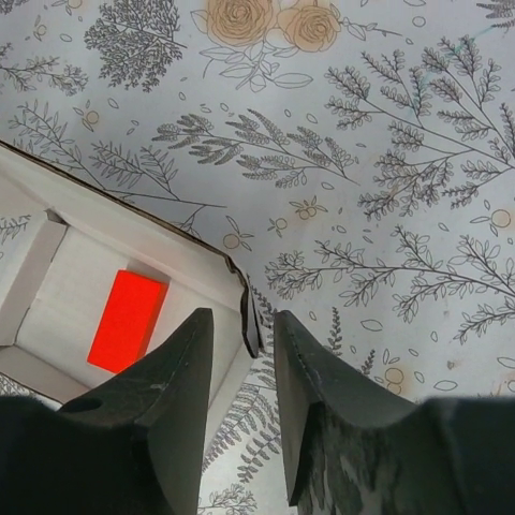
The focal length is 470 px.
gripper aperture needed for the red block at [137, 292] (cm)? Roughly is fine.
3
Guess the length of the red block at [137, 292]. (in cm) Roughly is fine.
5
How far off is the paper box at [84, 238] from whoever took this picture (cm)? Roughly is fine.
26
